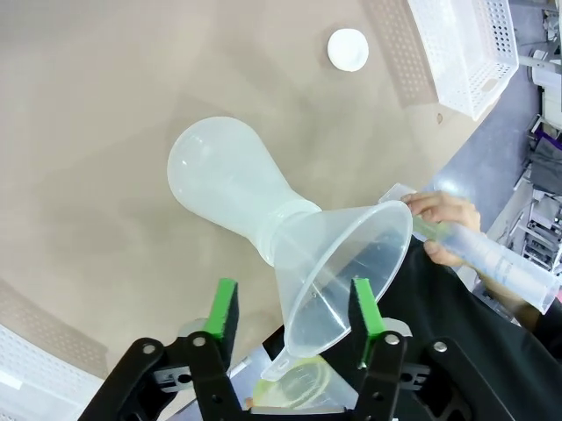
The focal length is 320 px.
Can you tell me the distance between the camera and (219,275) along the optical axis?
386 millimetres

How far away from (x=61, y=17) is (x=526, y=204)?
15.702 feet

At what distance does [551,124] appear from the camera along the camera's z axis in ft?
8.119

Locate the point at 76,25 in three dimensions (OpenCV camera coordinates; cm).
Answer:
(-17.8, -16.6, 20.1)

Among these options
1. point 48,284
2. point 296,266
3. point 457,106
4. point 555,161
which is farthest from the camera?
point 555,161

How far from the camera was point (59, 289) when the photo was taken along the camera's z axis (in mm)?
284

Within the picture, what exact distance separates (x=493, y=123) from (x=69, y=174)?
9.387 feet

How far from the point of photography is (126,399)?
0.074 metres

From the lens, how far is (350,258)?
0.679ft

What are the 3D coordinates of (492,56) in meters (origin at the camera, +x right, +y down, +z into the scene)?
(0.403, -0.309, 0.466)

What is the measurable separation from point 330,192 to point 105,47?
317 millimetres

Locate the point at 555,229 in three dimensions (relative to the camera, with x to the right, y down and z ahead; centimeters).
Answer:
(372.2, 16.7, 322.0)

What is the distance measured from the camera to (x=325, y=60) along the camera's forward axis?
0.337m

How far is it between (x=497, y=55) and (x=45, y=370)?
86.1 cm

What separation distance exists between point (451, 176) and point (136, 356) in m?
2.432

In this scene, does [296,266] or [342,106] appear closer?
[296,266]

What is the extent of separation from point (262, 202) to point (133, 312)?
249 millimetres

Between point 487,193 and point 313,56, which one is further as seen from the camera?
point 487,193

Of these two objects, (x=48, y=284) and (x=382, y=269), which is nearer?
(x=382, y=269)

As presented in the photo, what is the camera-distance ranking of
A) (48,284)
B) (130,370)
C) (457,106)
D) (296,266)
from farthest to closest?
(457,106) > (48,284) > (296,266) > (130,370)

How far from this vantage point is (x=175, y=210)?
32.4 cm

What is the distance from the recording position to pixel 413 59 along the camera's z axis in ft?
1.315

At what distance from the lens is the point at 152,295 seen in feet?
1.141
